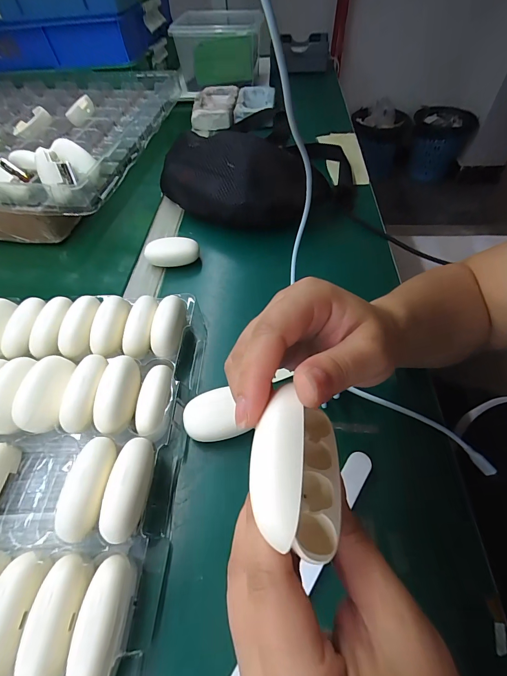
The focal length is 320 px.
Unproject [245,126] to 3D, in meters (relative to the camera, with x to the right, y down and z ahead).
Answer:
(-0.015, -0.424, 0.635)

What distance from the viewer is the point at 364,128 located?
1.430 metres

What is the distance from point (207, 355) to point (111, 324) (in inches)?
3.93

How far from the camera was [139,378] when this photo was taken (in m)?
0.296

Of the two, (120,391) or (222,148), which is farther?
(222,148)

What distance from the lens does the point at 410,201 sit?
156.3 cm

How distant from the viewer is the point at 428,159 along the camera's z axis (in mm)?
1471

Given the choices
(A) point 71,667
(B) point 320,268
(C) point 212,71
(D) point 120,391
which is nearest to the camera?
(A) point 71,667

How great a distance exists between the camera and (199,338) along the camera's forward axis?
348mm

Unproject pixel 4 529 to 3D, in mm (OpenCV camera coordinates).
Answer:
(-191, 146, 257)

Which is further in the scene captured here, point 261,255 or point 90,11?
point 90,11

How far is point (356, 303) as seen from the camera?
170 mm

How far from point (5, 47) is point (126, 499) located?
2.980 ft

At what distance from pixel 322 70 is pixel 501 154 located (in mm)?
1112

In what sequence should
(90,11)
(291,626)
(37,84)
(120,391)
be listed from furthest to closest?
(37,84)
(90,11)
(120,391)
(291,626)

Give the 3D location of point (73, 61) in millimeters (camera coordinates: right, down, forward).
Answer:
(-368, -568, 657)

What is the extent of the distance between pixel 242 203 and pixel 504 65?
4.985ft

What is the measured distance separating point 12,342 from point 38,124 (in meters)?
0.429

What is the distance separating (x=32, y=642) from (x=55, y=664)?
0.061ft

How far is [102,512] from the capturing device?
22.3 cm

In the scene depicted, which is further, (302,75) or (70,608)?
(302,75)

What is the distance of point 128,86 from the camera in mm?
625

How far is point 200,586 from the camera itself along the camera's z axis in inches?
9.09
